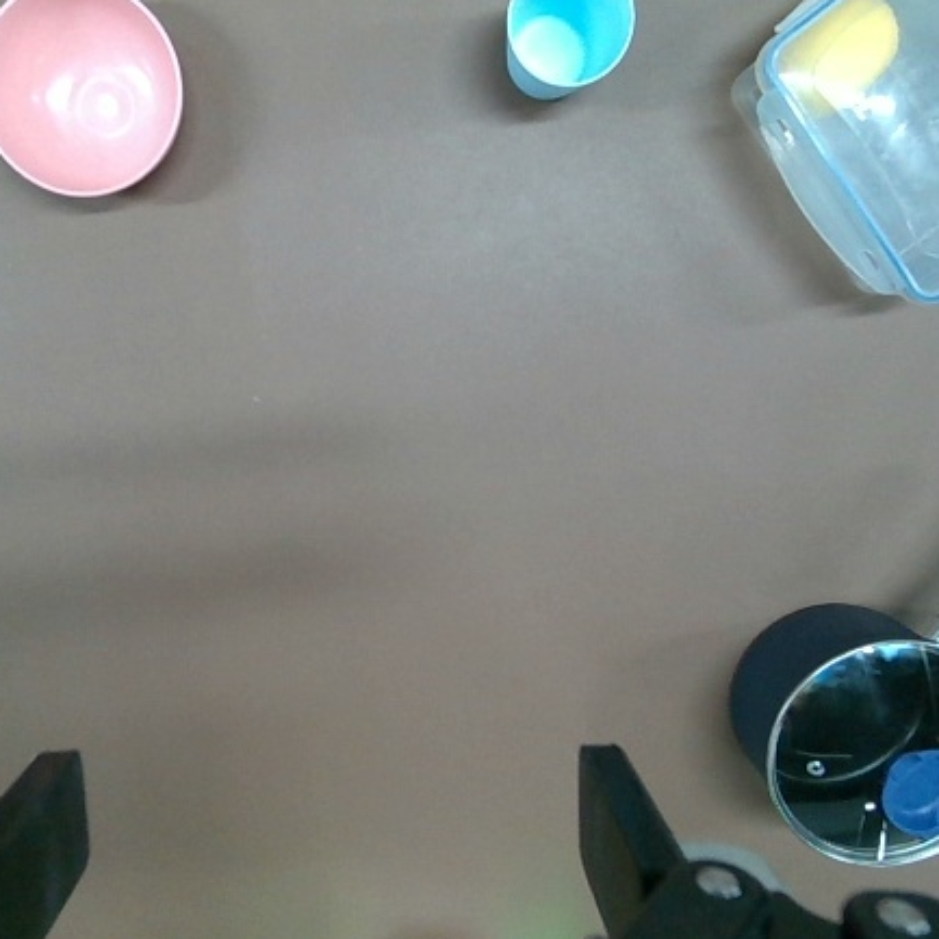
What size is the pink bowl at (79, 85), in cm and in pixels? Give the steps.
Real size ≈ 13.4 cm
Edge pixels: (5, 159), (151, 13)
Size in the image = √((151 - 5)² + (159 - 13)²) = 206 px
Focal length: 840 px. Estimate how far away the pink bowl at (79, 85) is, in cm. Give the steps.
Depth = focal length × real size / size in the image = 840 × 13.4 / 206 = 54.6 cm
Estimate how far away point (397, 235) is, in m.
0.600
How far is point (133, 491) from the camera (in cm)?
63.7
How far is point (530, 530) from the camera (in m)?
0.639
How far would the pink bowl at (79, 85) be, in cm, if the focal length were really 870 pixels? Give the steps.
Depth = focal length × real size / size in the image = 870 × 13.4 / 206 = 56.6 cm
